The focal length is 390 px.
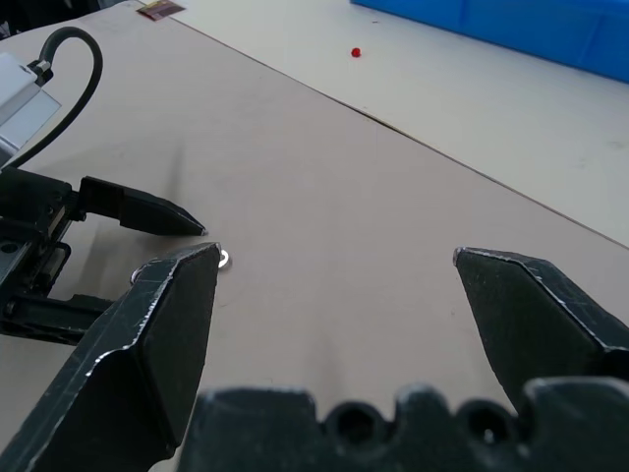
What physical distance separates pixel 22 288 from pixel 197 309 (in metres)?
0.131

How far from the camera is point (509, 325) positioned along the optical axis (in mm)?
79

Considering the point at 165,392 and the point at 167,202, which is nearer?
the point at 165,392

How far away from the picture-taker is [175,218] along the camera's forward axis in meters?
0.233

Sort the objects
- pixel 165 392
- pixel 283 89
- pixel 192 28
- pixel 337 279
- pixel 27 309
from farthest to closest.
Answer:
pixel 192 28 > pixel 283 89 > pixel 337 279 > pixel 27 309 > pixel 165 392

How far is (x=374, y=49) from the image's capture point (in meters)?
0.386

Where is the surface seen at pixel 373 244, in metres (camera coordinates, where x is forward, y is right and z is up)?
(0.228, 0.038, -0.005)

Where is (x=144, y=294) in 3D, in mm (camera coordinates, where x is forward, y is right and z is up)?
(67, -28, -10)

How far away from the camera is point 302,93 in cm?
34.1

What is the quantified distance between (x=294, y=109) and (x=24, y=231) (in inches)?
8.59

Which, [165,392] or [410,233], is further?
[410,233]

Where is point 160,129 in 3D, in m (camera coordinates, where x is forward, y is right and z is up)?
(0.322, -0.123, 0.089)

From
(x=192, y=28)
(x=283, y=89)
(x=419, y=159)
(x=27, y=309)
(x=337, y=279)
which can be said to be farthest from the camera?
(x=192, y=28)

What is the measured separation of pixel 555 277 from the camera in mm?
71

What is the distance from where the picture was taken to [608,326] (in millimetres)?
60

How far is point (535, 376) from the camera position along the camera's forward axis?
7.1 cm

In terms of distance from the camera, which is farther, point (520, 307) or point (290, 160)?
point (290, 160)

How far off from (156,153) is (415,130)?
0.199 meters

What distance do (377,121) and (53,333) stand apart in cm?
25.3

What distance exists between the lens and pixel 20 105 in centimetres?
16.9

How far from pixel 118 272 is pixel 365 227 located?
0.495ft

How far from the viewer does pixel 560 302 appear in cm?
6.5

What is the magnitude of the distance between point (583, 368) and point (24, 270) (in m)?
0.199
